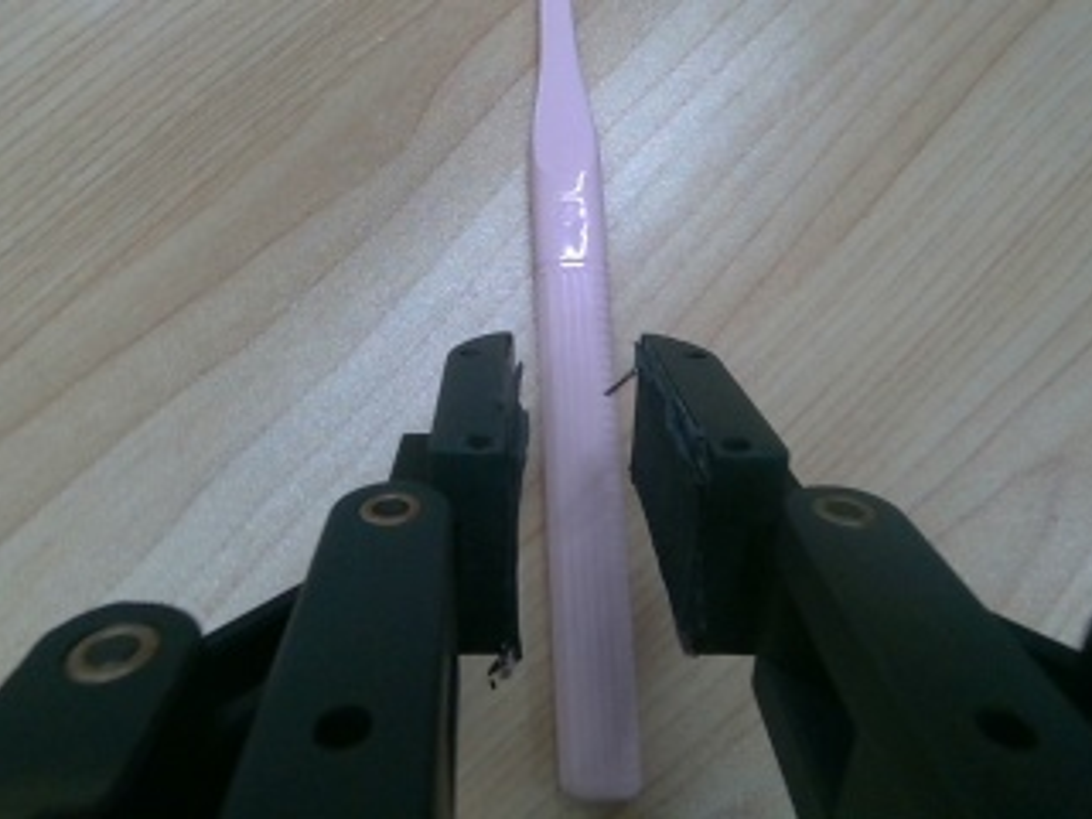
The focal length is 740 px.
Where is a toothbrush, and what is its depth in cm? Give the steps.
Pixel: (595, 708)
Edges: (543, 403), (611, 399)
Size in pixels = √((611 − 543)² + (403 − 399)²) = 68 px
Physical size ≈ 1.2 cm
Distance from the camera = focal length × physical size ÷ size in pixels = 740 × 1.2 ÷ 68 = 13.1 cm
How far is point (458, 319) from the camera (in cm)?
13.3
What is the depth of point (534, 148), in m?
0.137
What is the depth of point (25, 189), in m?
0.135
